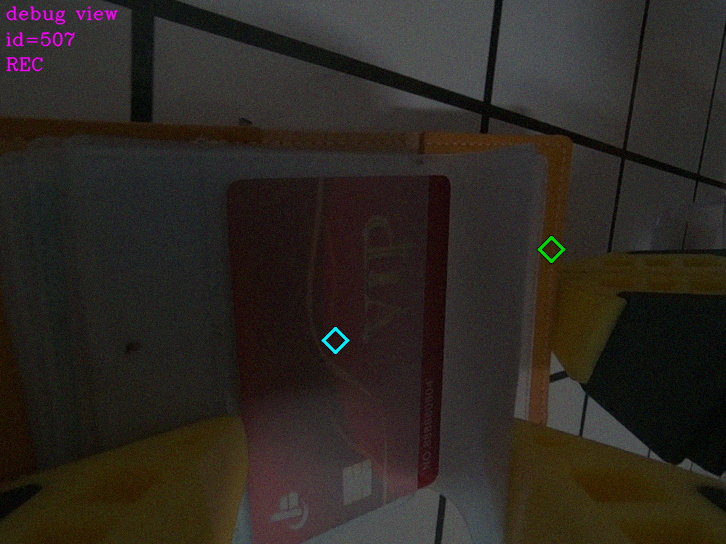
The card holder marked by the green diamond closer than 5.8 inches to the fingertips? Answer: Yes.
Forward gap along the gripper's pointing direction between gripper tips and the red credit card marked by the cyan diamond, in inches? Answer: The axial distance from the jaws to the red credit card marked by the cyan diamond is 0.4 inches.
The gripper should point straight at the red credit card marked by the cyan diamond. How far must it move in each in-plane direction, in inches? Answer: To face the red credit card marked by the cyan diamond head-on, the hand should translate 0.3 inches left and 0.7 inches up.
